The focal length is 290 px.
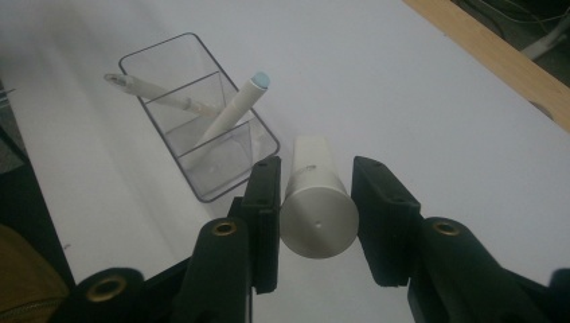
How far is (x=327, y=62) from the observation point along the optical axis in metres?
0.362

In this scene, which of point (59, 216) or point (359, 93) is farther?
point (359, 93)

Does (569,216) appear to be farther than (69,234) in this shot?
Yes

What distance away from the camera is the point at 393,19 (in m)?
0.409

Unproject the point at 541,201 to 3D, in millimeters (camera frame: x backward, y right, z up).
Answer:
(-295, 261, -41)

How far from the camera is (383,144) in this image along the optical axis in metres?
0.314

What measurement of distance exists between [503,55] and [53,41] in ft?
1.938

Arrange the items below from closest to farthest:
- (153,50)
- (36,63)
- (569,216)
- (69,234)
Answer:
(153,50) → (69,234) → (569,216) → (36,63)

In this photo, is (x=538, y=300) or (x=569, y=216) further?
(x=569, y=216)

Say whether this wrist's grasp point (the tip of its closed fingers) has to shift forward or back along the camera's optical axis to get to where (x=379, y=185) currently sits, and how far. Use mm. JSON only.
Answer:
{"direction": "back", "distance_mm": 29}

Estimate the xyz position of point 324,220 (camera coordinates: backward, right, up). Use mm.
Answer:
(-90, 12, -18)

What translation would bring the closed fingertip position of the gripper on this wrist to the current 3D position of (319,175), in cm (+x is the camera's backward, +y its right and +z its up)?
(1.5, 0.3, 0.2)

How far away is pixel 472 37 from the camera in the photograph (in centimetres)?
42.9

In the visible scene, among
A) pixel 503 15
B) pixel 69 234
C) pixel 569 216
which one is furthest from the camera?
pixel 503 15

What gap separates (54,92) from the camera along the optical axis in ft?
1.026

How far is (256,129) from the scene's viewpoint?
210mm

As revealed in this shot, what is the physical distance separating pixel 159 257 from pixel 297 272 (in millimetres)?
118

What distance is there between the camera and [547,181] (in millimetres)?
307

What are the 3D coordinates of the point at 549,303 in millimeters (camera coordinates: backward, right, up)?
(-56, 51, -27)

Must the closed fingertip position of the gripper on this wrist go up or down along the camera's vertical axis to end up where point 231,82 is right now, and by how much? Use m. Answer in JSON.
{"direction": "up", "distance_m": 0.063}

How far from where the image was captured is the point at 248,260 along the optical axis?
0.060m

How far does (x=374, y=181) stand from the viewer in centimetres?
8.6

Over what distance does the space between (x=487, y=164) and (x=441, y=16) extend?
262 millimetres

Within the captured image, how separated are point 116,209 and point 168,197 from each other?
4.6 centimetres

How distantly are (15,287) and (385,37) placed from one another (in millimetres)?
491

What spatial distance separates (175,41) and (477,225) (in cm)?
31.6

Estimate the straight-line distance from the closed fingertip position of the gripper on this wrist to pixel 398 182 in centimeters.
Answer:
3.6
